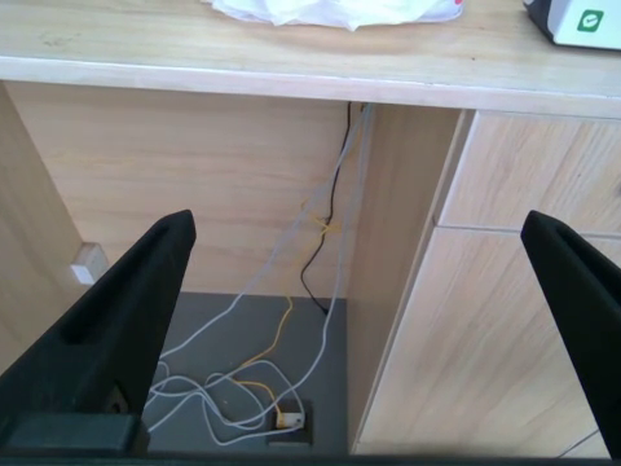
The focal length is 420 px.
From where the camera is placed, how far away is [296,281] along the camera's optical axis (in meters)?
1.265

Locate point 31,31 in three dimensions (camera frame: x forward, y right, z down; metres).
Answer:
(0.350, -0.222, -0.160)

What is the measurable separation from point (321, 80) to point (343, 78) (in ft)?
0.054

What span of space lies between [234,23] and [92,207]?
88.4cm

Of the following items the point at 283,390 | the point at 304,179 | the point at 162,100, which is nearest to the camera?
the point at 162,100

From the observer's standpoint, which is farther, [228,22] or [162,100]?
[162,100]

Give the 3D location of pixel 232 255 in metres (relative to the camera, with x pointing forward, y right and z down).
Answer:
(1.198, -0.219, 0.065)

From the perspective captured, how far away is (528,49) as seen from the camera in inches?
14.13

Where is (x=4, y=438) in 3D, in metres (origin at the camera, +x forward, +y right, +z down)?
(0.064, -0.045, 0.030)

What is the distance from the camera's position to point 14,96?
0.892m

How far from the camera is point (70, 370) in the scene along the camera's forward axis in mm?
75

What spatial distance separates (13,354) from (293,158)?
74.0 centimetres

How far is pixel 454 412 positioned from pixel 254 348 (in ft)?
1.983

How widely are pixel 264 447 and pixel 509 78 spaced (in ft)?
3.306

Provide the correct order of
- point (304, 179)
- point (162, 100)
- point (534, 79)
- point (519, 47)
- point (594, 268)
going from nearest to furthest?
point (594, 268) → point (534, 79) → point (519, 47) → point (162, 100) → point (304, 179)

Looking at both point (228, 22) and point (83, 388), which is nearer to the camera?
point (83, 388)

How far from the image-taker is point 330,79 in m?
0.311

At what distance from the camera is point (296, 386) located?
112.6 cm

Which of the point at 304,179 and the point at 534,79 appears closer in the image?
the point at 534,79

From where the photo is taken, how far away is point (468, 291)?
51.1 cm

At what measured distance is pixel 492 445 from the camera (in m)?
0.875

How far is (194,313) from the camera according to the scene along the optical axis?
125.6 cm

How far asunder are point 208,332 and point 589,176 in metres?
1.062
